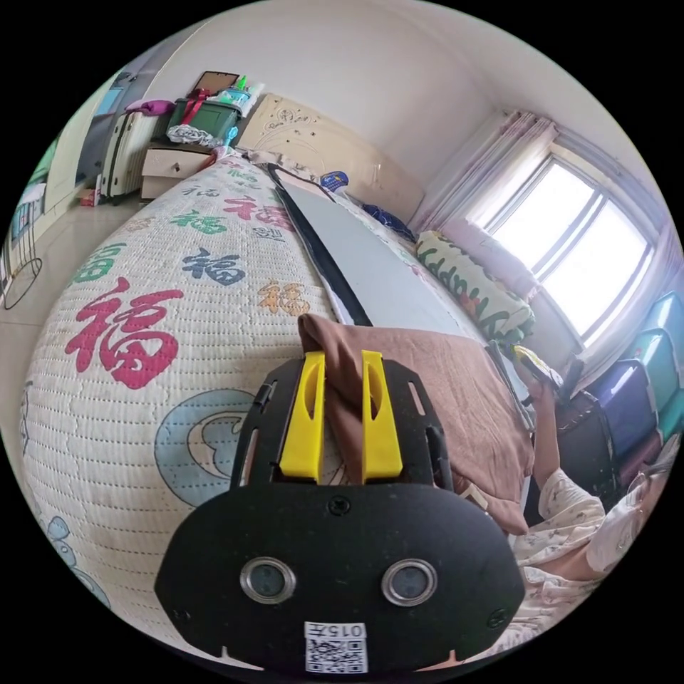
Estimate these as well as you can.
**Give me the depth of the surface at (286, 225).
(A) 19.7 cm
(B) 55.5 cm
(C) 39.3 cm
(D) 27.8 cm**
C

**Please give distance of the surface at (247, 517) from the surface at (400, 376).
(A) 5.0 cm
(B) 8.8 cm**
B

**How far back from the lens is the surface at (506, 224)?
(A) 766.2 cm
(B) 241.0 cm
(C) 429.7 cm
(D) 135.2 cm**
D

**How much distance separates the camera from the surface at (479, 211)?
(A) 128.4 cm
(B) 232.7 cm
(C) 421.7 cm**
A

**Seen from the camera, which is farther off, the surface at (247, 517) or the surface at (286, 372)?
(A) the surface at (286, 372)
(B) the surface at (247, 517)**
A

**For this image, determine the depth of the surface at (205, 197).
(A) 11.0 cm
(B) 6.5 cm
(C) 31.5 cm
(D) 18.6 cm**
C

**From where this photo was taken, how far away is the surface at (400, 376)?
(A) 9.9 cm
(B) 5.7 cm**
A

